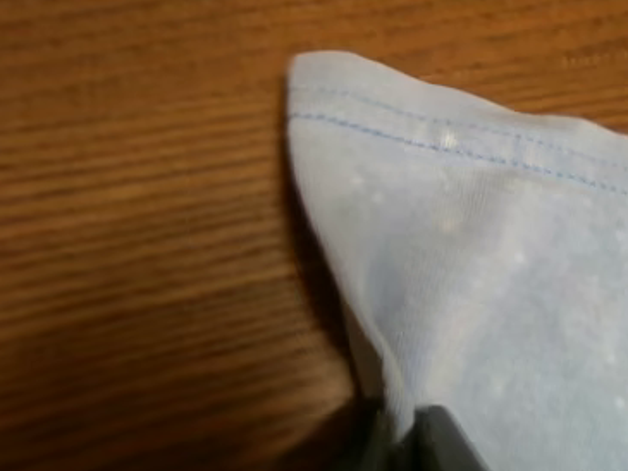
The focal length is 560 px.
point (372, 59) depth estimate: 12.4 cm
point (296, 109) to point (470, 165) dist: 3.8 cm
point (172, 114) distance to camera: 11.7 cm
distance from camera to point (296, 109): 11.7 cm
